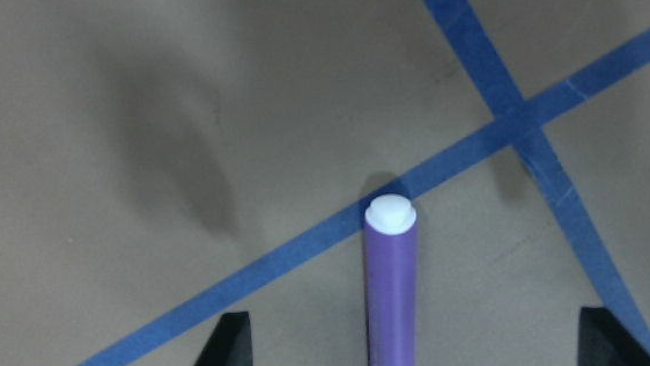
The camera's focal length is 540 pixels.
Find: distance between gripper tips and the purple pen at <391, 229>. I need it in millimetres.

around 29 millimetres

